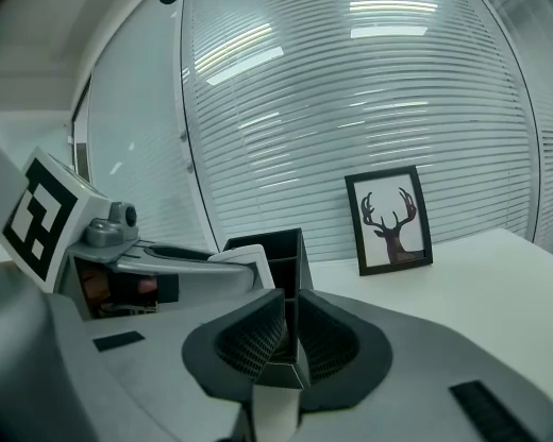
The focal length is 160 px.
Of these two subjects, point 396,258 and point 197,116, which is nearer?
point 396,258

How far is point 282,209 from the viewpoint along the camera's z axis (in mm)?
410

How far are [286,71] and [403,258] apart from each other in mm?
504

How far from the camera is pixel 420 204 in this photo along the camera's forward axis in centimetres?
25.4

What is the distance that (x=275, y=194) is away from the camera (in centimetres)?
40.4

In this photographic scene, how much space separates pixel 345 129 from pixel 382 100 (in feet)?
0.37

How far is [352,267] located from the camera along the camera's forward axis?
1.130 ft

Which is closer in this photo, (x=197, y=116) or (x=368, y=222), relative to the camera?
(x=368, y=222)

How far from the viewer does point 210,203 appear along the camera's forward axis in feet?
1.52

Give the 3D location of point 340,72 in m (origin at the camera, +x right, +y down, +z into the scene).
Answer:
(0.142, -0.341, 0.267)

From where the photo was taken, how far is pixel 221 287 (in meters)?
0.11

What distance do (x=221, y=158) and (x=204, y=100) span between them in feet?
0.63

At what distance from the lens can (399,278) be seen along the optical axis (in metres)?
0.26

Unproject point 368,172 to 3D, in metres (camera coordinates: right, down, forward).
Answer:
(0.191, -0.101, 0.295)

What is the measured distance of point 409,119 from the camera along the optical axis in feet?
0.82

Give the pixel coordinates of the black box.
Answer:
(269, 252)

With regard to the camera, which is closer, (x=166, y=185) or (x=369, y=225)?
(x=369, y=225)

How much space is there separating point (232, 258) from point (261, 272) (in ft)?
0.10
